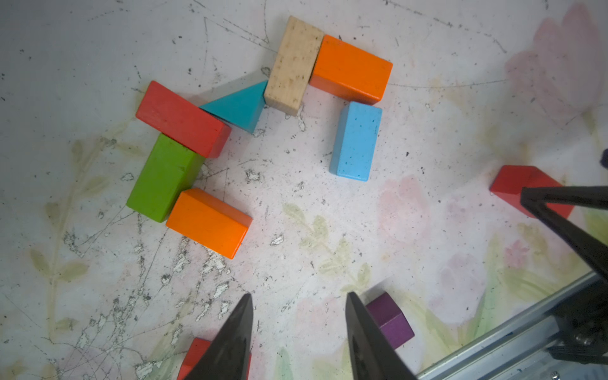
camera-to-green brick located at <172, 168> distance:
0.166 meters.
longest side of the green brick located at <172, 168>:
0.060 meters.
